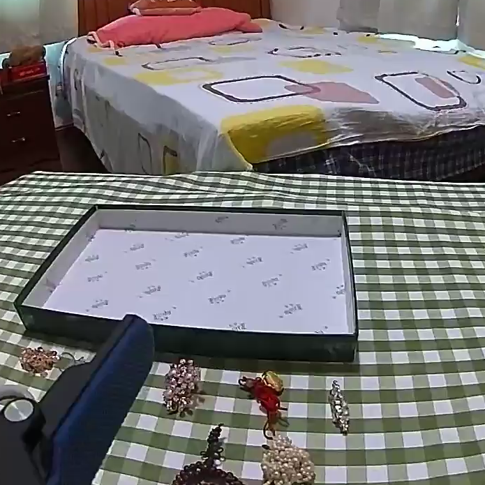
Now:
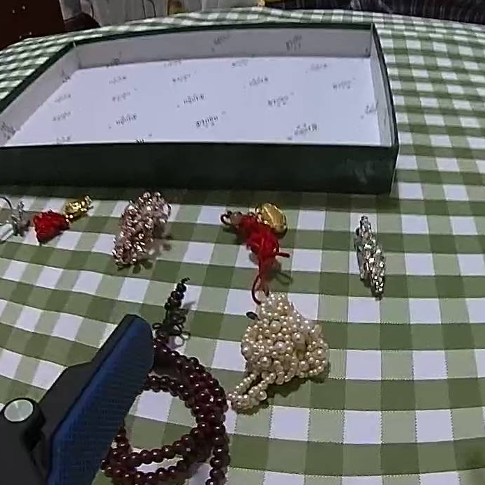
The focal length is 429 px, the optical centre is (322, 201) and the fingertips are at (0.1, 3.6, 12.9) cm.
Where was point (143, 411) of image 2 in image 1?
out of view
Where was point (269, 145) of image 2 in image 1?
[266, 333]
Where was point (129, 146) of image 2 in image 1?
[168, 327]
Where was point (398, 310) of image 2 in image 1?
[358, 441]
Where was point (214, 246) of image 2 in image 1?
[235, 400]
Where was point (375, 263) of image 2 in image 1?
[342, 412]
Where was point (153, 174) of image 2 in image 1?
[185, 346]
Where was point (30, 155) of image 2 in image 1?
[81, 322]
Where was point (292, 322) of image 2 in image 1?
[291, 451]
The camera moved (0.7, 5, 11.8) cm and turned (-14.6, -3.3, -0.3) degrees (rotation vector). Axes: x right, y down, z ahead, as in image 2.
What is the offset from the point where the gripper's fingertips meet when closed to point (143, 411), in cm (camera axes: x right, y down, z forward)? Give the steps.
In image 1: out of view, so can't triangulate
Estimated depth: about 15.2 cm
Right of the camera: about -7.5 cm
Down from the camera: about 8.8 cm
From the fingertips = (right, down, depth) - fingertips = (-7.5, 8.8, 15.2) - (0.1, 3.6, 12.9) = (-7.6, 5.2, 2.3) cm
Between the fingers? no
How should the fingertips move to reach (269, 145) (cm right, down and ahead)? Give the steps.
In image 1: (266, 333)
Lens distortion: too large to triangulate
Estimated depth: about 23.1 cm
Right of the camera = (x - centre x) * depth / focal length = (269 - 322) * 23.1 / 429 = -2.9 cm
Down from the camera = (y - centre y) * depth / focal length = (145 - 201) * 23.1 / 429 = -3.0 cm
From the fingertips = (right, down, depth) - fingertips = (-2.9, -3.0, 23.1) - (0.1, 3.6, 12.9) = (-3.0, -6.6, 10.2) cm
Between the fingers? no
